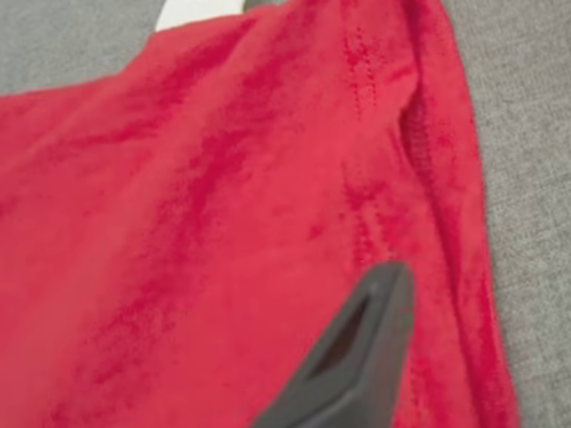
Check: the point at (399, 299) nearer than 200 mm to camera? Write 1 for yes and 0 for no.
1

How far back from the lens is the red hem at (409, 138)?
It's roughly 176 mm from the lens.

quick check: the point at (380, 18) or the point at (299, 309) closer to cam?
The point at (299, 309), I think.

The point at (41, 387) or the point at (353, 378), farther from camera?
I'd go with the point at (41, 387).

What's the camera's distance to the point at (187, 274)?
Looks like 182 mm.

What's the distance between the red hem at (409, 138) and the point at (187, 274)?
Close to 60 mm.

